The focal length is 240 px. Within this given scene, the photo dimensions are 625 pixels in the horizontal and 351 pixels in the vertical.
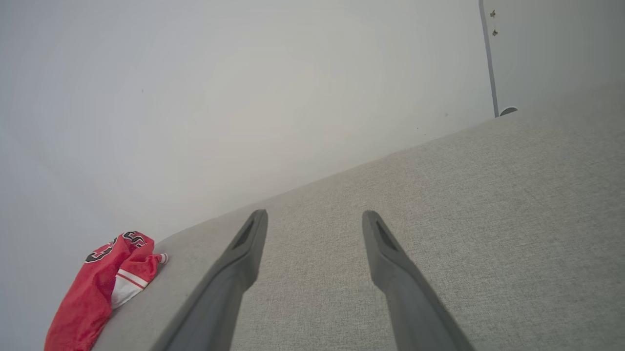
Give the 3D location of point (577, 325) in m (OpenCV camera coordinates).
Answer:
(0.159, 0.091, 0.135)

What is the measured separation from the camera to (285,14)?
0.494 meters

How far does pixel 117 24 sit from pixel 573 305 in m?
0.839

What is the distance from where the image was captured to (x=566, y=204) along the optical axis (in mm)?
196

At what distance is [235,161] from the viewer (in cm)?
67.2

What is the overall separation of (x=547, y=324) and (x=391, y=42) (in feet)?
1.678

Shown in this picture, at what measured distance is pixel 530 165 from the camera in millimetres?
251

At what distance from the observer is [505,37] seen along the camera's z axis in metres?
0.486

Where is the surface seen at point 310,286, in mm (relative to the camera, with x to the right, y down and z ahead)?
(-2, 115, 248)

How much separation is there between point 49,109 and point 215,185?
1.677 feet

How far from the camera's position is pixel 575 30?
0.462 metres

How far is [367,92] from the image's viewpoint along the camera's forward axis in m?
0.551

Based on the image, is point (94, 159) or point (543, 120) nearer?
point (543, 120)

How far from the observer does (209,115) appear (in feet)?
2.018

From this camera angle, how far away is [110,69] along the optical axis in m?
0.584

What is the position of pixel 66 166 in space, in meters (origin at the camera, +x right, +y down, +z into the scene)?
(-0.785, -0.025, 0.745)

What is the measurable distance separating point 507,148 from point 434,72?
29.5cm

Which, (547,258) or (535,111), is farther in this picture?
(535,111)

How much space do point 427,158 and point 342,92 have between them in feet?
0.931

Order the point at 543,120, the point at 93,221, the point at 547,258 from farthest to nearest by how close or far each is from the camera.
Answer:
the point at 93,221, the point at 543,120, the point at 547,258

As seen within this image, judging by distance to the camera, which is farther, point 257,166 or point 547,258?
point 257,166

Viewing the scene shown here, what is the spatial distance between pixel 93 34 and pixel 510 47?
93.7cm

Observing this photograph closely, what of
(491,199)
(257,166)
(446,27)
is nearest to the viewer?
(491,199)
